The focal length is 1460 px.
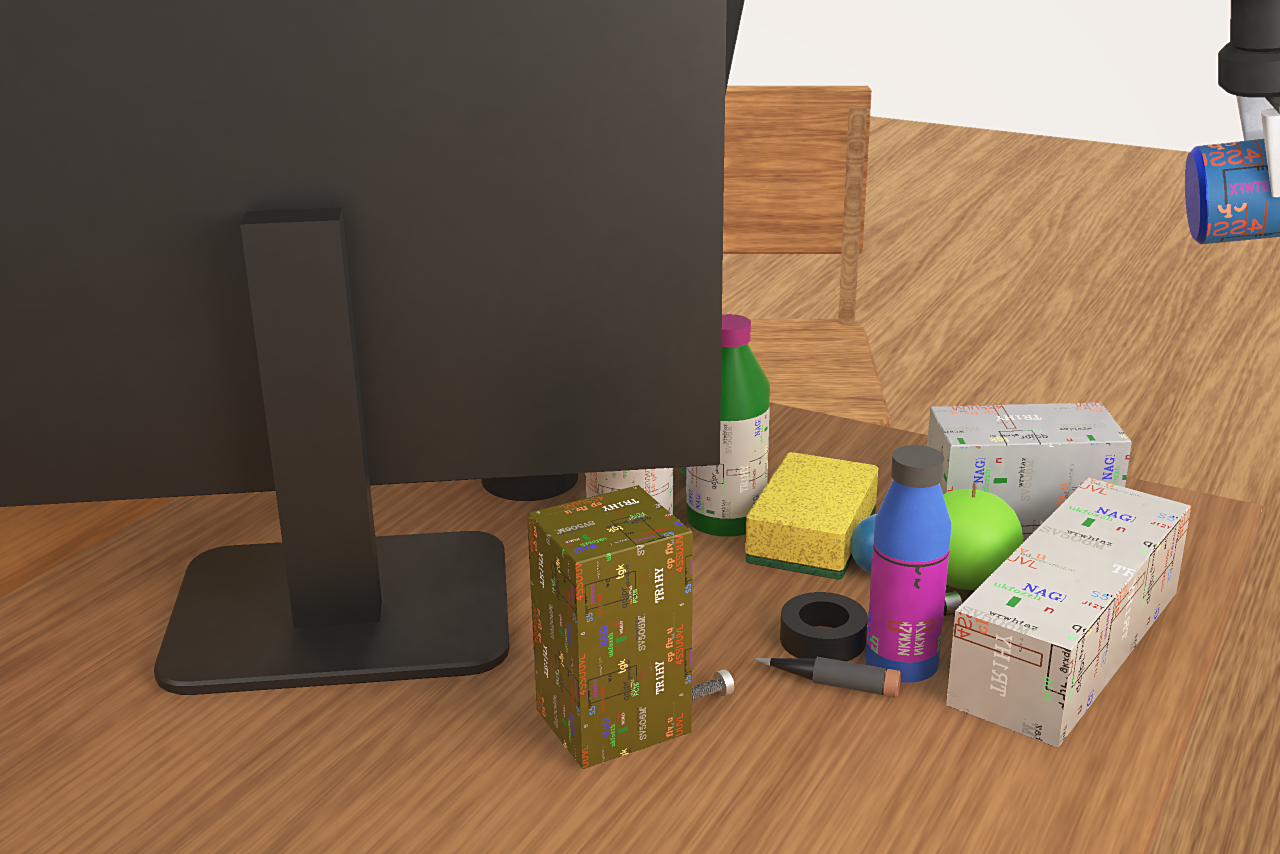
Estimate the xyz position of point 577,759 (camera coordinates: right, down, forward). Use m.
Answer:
(-0.035, 0.189, 0.830)

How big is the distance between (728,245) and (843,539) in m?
1.44

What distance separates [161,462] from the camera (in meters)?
0.91

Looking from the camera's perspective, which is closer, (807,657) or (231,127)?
(231,127)

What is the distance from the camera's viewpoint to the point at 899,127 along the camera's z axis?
18.020 feet

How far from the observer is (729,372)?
1.02 meters

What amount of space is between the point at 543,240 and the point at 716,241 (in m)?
0.10

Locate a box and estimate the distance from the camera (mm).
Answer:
(1066, 610), 845 mm

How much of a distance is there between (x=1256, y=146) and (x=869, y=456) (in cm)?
36.8

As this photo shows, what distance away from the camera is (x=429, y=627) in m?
0.94

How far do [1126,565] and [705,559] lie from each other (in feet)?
0.95

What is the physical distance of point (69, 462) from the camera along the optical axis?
906 mm

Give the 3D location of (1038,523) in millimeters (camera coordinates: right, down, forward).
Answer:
(283, 68, 1038)

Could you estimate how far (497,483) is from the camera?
1.12 metres

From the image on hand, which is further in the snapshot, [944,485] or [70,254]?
[944,485]

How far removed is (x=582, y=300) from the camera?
897 millimetres

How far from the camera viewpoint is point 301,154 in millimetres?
840

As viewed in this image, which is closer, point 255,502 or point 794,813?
point 794,813
